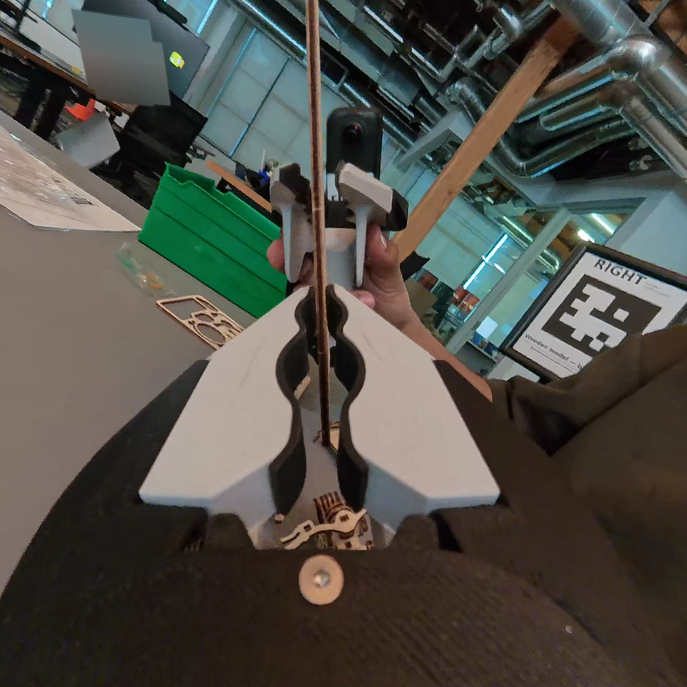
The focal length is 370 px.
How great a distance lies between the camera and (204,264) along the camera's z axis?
0.470 m

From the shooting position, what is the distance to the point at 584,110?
2466 mm

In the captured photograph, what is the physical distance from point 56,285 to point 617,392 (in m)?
0.499

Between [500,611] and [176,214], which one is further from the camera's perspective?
[176,214]

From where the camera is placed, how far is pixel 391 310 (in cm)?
32.8

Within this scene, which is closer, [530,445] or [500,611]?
[500,611]

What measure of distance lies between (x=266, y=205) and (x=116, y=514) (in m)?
1.695

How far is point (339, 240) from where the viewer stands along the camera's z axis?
0.894ft

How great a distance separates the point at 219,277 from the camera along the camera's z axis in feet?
1.569

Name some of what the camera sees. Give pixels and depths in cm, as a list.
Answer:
- green bin [210,237]: 45.6 cm
- thin wooden parts sheet [314,121]: 9.8 cm
- framed marker sign [595,314]: 81.6 cm
- printed sheet [3,179]: 35.5 cm

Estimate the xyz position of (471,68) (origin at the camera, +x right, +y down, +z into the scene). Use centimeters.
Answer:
(119.3, -260.7, 344.8)

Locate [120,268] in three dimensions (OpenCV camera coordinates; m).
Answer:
(-0.227, -0.077, 0.364)

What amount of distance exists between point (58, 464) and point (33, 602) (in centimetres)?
14.6

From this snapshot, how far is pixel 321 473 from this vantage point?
30.1cm

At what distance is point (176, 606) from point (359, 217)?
18.9cm

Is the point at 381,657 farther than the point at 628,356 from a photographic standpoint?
No

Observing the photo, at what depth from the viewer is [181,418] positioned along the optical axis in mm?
78

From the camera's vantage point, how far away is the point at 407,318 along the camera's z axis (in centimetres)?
34.4
